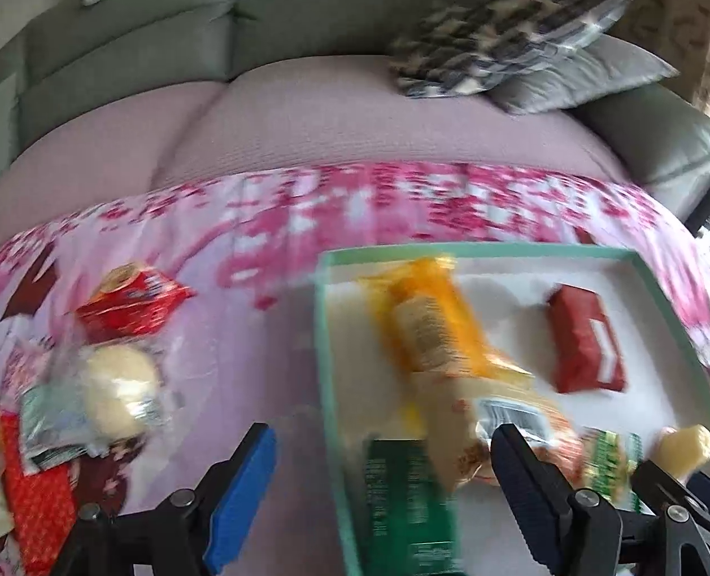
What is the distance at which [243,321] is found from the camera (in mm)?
228

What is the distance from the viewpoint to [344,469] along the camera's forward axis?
165 mm

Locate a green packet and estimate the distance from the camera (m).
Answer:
(406, 515), 0.129 m

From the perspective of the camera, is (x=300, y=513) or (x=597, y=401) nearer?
(x=300, y=513)

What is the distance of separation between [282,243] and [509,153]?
0.315 metres

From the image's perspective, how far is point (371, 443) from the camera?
150mm

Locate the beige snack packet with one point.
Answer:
(462, 419)

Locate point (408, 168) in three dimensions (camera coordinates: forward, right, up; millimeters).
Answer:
(360, 55, 131)

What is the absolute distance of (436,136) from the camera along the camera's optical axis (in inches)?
15.89

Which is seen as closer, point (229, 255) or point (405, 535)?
point (405, 535)

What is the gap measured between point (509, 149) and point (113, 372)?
0.473 metres

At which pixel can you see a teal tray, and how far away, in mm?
[327, 346], 186 mm

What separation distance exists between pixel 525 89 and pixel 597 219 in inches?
10.38

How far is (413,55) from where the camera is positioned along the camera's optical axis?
18.40 inches

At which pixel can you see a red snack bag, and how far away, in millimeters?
(129, 300), 182 millimeters

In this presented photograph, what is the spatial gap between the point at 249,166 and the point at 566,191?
0.372 metres

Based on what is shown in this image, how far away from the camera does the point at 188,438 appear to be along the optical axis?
17.6 centimetres

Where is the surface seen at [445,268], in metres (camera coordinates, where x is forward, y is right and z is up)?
(0.196, 0.052, 0.012)

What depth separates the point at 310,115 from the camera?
0.430 meters

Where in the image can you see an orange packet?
[428,317]

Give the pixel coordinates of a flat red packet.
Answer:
(39, 504)

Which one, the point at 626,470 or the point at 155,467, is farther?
the point at 155,467

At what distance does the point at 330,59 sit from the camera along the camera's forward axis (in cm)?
66.4
